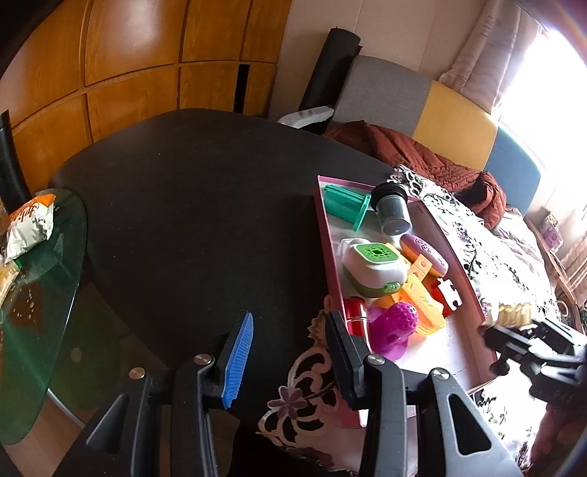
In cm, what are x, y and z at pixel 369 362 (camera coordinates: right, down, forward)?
(3.0, 4.0, 7.4)

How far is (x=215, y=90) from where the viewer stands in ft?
2.58

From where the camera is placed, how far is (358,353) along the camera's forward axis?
82 mm

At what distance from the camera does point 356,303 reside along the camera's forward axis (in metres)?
0.18

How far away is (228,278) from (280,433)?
0.14 m

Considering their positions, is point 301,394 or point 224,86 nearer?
point 301,394

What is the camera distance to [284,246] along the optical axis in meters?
0.25

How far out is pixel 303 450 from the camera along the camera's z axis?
12.7 centimetres

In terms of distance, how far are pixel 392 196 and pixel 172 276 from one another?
0.28 m

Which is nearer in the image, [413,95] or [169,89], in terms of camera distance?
[169,89]

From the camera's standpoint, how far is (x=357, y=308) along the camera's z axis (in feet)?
0.58

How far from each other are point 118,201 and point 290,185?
26.3 cm

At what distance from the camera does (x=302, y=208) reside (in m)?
0.30

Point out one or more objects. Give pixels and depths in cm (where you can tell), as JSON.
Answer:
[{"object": "snack bag", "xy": [31, 228]}, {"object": "glass side table", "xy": [44, 294]}, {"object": "dark table", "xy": [183, 220], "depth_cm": 24.8}, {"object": "box", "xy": [325, 250], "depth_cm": 23.1}]

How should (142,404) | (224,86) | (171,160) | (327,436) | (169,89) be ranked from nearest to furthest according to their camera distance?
(142,404)
(327,436)
(171,160)
(169,89)
(224,86)

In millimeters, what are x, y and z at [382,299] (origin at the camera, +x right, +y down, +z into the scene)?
(96, 44, 214)

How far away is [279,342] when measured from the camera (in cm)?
17.5

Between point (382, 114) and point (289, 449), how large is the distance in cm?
111.8
